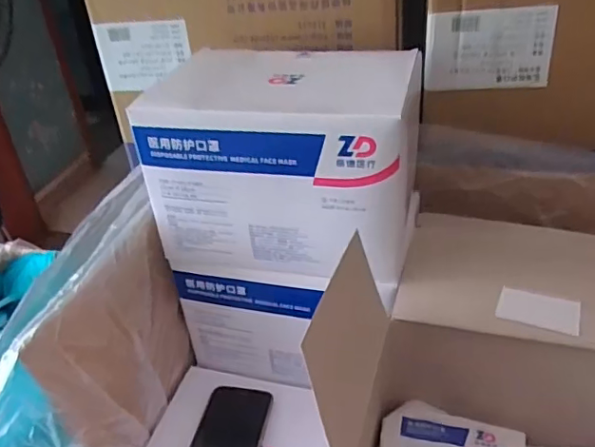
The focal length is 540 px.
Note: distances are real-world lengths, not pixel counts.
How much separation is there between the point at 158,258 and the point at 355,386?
308mm

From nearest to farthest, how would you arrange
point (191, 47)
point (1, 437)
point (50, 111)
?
1. point (1, 437)
2. point (191, 47)
3. point (50, 111)

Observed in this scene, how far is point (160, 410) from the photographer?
0.632 metres

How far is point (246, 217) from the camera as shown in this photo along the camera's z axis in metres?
0.550

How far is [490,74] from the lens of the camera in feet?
2.107

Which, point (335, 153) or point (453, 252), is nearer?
point (335, 153)

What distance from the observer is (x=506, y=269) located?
0.562 metres

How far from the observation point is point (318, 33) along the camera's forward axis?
0.663 m

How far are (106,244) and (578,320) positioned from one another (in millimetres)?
457

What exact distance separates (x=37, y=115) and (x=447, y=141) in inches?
76.70

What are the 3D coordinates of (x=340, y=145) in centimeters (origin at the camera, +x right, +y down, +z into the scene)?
(3.8, -6.9, 47.4)

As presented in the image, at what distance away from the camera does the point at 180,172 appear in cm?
54.0

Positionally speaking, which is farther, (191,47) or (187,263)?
(191,47)

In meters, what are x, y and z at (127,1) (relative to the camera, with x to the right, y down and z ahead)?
(-0.217, -0.284, 0.693)

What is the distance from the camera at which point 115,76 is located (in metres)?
0.751

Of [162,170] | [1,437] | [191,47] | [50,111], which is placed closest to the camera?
[1,437]

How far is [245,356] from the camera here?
2.221 ft

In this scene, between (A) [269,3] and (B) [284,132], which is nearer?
(B) [284,132]

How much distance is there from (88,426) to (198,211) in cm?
23.1

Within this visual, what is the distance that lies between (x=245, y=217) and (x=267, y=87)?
0.134m

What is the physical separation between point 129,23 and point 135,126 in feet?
0.832

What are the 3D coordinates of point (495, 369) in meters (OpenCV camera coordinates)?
(0.182, 0.134, 0.497)

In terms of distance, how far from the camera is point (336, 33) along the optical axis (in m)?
0.661
